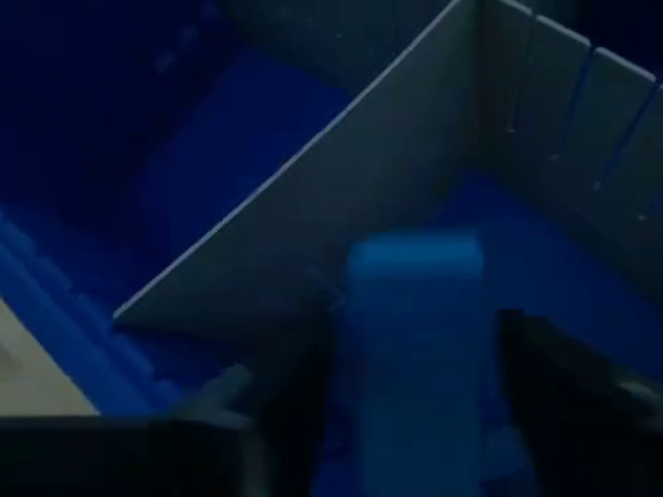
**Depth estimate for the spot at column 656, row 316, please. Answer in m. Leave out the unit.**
0.305

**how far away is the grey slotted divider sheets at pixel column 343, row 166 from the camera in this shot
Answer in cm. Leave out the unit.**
23.4

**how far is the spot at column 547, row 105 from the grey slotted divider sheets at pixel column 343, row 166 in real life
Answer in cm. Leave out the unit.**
12.2

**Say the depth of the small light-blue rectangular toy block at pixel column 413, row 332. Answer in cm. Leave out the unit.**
10.2

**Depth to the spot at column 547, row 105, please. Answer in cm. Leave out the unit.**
24.3

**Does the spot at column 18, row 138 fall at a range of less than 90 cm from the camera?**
Yes

